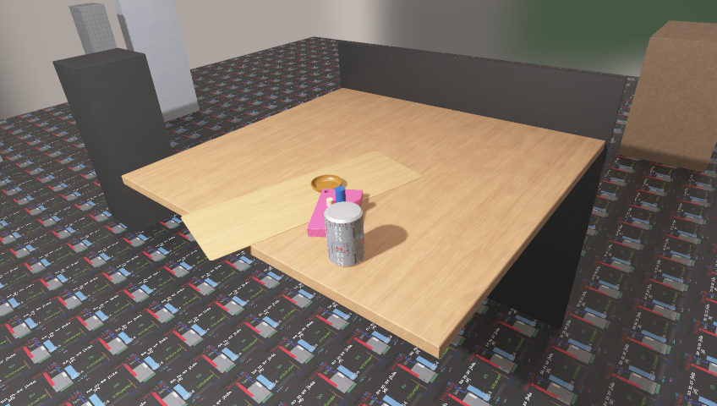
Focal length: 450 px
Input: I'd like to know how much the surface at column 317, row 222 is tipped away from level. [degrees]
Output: 0°.
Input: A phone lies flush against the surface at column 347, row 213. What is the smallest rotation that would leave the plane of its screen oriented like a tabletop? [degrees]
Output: 0°.
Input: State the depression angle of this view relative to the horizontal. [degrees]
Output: 31°.
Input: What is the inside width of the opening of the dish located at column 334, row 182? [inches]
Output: 3 in.
